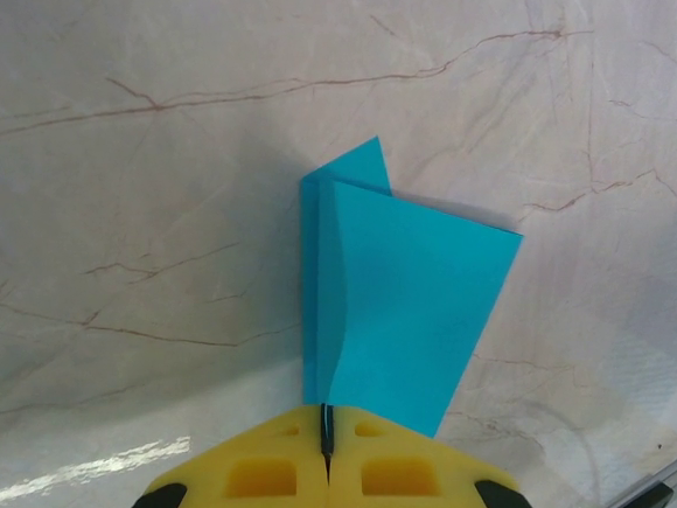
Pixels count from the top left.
Q1. Which object has the greater depth, pixel 209,238 or pixel 552,391? Tell me briefly.
A1. Looks like pixel 552,391.

Q2. Taking depth into account, what's the distance between pixel 60,471 and pixel 204,287? Roughly is fine. Tell me briefly.
A2. Around 46 mm, point to point.

Q3. Please tell me the depth of pixel 376,298 as seen from the camera. Roughly is fine. Answer in a sentence.
A3. Its depth is about 115 mm.

Q4. Estimate depth: pixel 60,471. Roughly is fine. Tell me briefly.
A4. Approximately 88 mm.

Q5. Give me the direct distance from pixel 376,298 to pixel 543,27. Roughly is fine. Tell me briefly.
A5. Around 75 mm, point to point.

Q6. What's the length of the vector from pixel 552,391 to pixel 86,505? Roughly is fine. Answer in a sentence.
A6. My estimate is 180 mm.

Q7. From the camera, how far is pixel 86,505? Roughly is fine. Tell me briefly.
A7. 94 mm, roughly.

Q8. Is pixel 204,287 less than 58 mm away from where the picture was taken?
A8. no

